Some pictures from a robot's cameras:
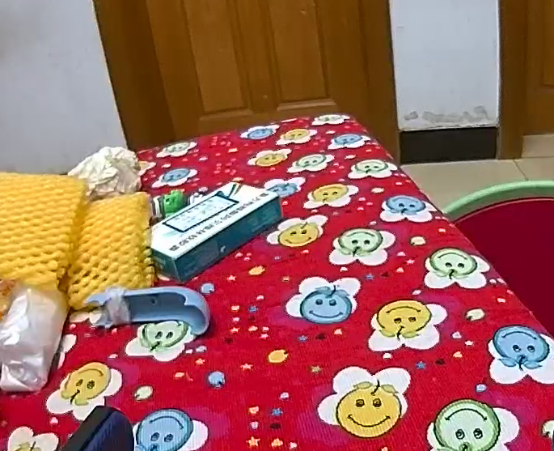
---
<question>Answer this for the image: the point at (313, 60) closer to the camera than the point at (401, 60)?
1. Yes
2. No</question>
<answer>2. No</answer>
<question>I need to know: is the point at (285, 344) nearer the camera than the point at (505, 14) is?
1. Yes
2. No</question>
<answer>1. Yes</answer>
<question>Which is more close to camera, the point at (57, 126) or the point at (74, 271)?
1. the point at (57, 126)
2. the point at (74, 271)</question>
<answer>2. the point at (74, 271)</answer>
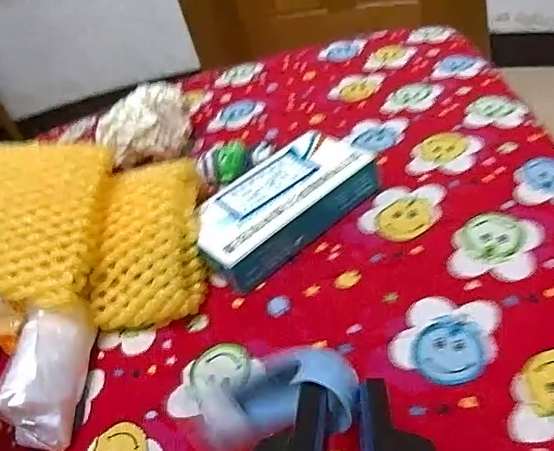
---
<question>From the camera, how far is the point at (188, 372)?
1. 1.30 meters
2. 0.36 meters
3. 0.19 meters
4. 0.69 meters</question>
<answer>3. 0.19 meters</answer>
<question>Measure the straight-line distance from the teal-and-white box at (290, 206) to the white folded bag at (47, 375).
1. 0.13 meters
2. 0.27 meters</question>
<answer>1. 0.13 meters</answer>
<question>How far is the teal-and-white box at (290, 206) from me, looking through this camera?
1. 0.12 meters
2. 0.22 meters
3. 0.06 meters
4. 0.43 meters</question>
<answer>2. 0.22 meters</answer>
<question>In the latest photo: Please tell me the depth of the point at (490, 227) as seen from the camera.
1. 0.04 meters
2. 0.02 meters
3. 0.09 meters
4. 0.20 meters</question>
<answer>4. 0.20 meters</answer>
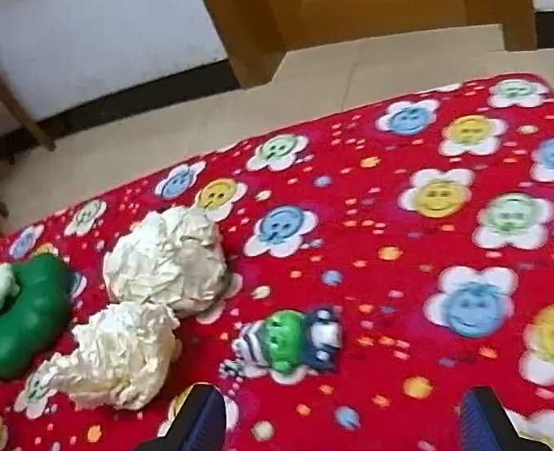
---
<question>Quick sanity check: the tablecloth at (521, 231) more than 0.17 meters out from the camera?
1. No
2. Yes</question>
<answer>2. Yes</answer>
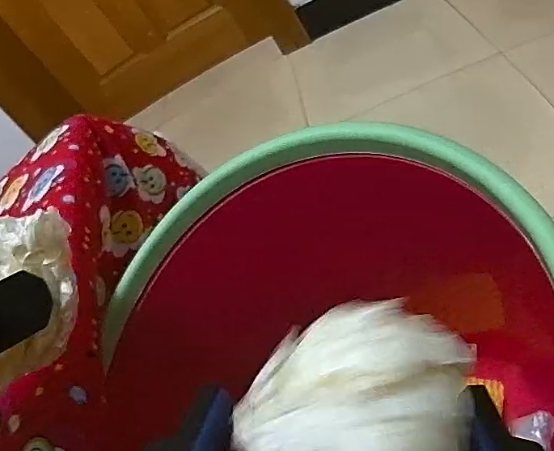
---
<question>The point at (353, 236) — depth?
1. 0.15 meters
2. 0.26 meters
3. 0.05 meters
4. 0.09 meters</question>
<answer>2. 0.26 meters</answer>
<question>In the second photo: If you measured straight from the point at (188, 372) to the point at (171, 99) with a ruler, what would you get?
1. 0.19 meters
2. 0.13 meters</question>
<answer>1. 0.19 meters</answer>
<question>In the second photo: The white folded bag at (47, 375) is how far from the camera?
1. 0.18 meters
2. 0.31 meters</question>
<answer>1. 0.18 meters</answer>
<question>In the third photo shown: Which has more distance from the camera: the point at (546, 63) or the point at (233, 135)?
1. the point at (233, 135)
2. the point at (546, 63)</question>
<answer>1. the point at (233, 135)</answer>
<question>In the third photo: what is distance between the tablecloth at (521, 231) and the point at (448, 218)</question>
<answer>0.04 meters</answer>
